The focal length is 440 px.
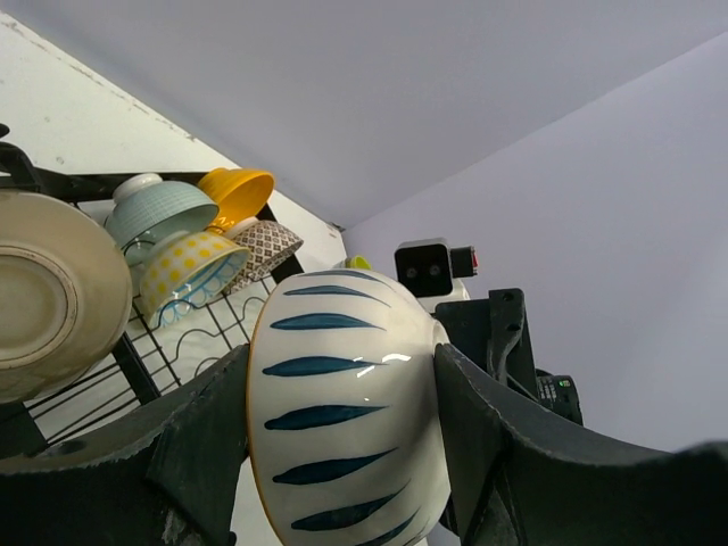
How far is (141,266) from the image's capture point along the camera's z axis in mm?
417

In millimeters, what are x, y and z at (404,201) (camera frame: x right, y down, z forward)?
(79, -178, 1054)

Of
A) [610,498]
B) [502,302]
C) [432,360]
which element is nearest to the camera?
[610,498]

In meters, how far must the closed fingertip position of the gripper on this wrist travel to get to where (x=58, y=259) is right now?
0.15

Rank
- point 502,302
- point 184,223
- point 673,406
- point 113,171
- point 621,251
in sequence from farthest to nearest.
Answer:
point 621,251 > point 673,406 > point 113,171 > point 184,223 > point 502,302

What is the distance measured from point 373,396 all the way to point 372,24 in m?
0.62

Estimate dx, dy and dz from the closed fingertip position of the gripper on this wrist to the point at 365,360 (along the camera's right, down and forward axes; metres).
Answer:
(0.007, 0.000, -0.020)

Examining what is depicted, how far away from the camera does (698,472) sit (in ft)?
0.12

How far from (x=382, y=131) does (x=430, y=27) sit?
20.8cm

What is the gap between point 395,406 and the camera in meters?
0.13

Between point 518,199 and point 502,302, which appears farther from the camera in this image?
point 518,199

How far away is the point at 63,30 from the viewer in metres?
0.50

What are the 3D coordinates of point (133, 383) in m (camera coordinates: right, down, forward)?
(-0.149, 0.067, 0.276)

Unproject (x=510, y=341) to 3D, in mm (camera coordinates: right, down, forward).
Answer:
(83, 39, 264)

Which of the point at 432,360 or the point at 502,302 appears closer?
the point at 432,360

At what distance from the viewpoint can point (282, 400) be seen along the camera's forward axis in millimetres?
125

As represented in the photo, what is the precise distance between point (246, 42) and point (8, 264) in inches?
19.46

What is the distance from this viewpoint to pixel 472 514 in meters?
0.10

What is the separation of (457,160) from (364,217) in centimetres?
25.7

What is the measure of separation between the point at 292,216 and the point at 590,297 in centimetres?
58.0

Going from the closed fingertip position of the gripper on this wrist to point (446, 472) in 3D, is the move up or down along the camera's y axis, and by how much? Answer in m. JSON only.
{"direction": "down", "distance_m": 0.038}

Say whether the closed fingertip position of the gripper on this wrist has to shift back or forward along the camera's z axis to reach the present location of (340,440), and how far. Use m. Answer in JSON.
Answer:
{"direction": "back", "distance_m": 0.026}

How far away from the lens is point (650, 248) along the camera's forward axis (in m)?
0.79

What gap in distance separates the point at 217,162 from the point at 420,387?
648mm

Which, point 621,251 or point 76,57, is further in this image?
point 621,251

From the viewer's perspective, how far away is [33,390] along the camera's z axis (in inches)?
8.22

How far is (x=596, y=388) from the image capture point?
78.4 centimetres
